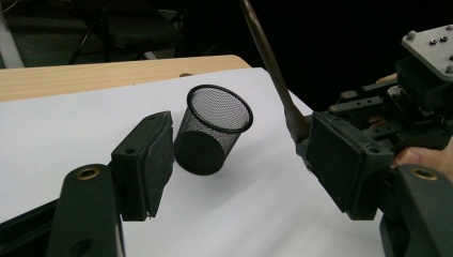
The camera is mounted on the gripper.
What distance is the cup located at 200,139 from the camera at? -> 11.4 in.
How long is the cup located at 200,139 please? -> 5.0 in.
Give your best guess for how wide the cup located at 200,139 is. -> 2.9 in.
